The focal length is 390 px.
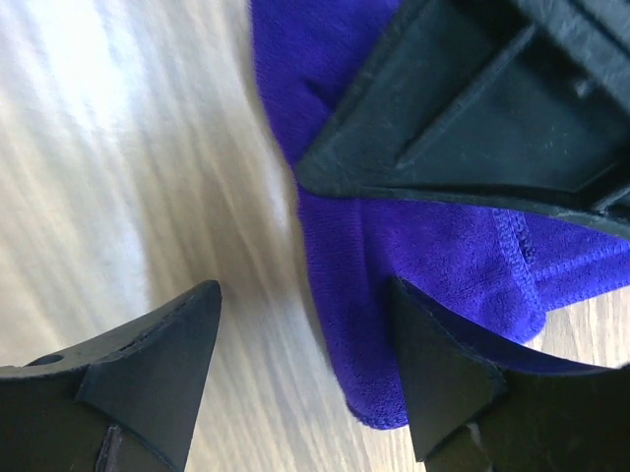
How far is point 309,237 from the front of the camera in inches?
5.60

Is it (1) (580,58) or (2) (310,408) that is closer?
(1) (580,58)

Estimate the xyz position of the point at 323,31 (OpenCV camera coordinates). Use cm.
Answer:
(0.2, -6.7, 12.6)

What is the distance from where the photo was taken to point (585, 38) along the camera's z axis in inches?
2.71

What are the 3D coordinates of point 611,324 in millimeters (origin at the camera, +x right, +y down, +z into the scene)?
(156, 46, 203)

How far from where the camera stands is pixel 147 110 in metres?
0.13

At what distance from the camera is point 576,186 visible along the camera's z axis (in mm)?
92

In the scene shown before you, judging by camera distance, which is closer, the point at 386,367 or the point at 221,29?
the point at 221,29

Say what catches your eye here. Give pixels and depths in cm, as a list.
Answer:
- purple towel (433, 256): 15.4 cm

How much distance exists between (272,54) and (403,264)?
89 millimetres

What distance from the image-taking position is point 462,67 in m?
0.09

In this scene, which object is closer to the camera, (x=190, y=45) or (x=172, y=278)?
(x=190, y=45)

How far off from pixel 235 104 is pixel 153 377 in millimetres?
91

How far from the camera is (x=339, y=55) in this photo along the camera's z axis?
0.13m

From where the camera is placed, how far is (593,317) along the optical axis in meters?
0.20

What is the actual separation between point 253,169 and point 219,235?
0.03m

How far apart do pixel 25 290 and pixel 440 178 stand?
0.481 ft

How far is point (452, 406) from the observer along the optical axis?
80 millimetres
